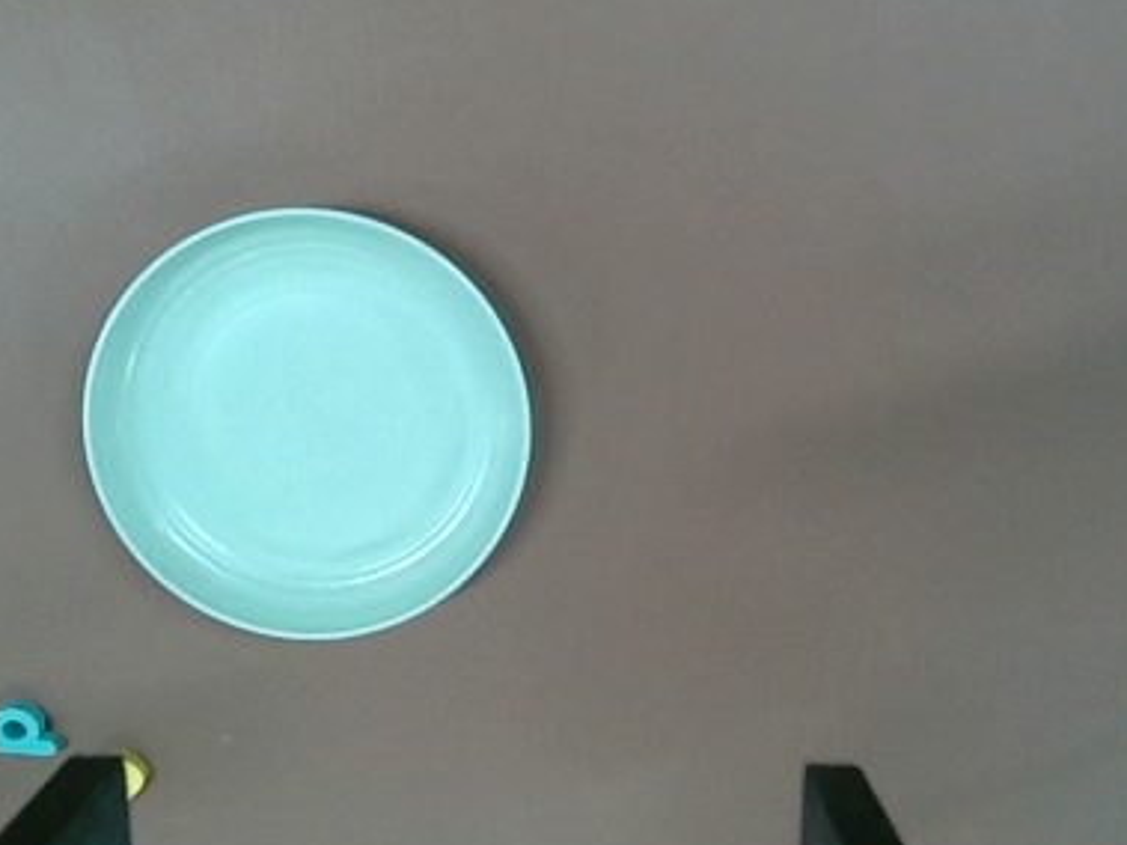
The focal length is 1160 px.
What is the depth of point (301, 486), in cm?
54.1
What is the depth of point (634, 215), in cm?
52.2
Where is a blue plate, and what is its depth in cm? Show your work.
Pixel: (301, 403)
Edge pixels: (114, 520), (502, 326)
Apparent size = sqrt((502 - 114)^2 + (520 - 326)^2) = 434 px
Real size ≈ 19.9 cm
Depth = focal length * real size / apparent size = 1160 * 19.9 / 434 = 53.2 cm
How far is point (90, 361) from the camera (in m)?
0.505
